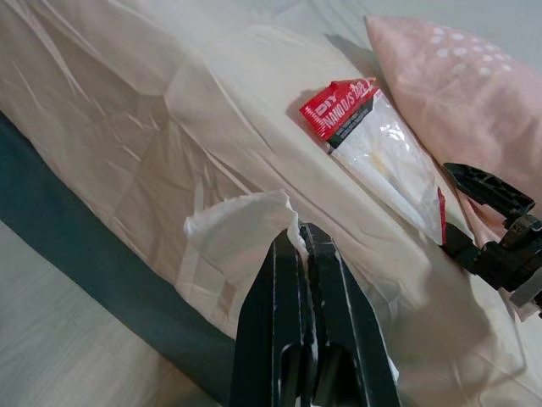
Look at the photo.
Q1. From this vantage point, how far off is the packet near (x=373, y=144)?
A1. 14 in

Q2. In this picture, how far from the camera is the spot at pixel (x=482, y=140)?
A2. 17 in

Q3. Which one is closer to the lens, the spot at pixel (x=229, y=73) or the tissue near (x=241, y=232), in this image?
A3. The tissue near (x=241, y=232)

Q4. If you measured from the camera, would the spot at pixel (x=102, y=304) or the spot at pixel (x=47, y=176) be closer?
A4. The spot at pixel (x=47, y=176)

Q5. What distance separates the spot at pixel (x=210, y=79) from the camera?
A5. 12 in

